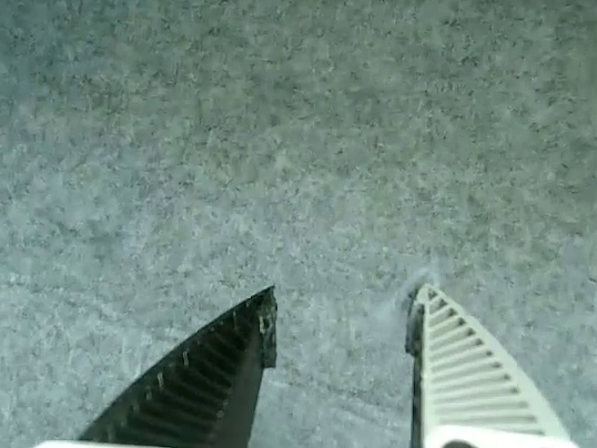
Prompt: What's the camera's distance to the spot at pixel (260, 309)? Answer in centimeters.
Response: Around 12.9cm

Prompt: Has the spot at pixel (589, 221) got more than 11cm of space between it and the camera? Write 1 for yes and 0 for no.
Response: 1

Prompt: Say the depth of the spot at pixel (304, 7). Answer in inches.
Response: Around 8.0in

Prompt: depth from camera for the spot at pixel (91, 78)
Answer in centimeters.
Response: Around 21.3cm

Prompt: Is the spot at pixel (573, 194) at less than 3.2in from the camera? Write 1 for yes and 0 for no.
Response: 0

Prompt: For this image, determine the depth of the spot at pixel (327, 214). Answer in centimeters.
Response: Around 19.9cm

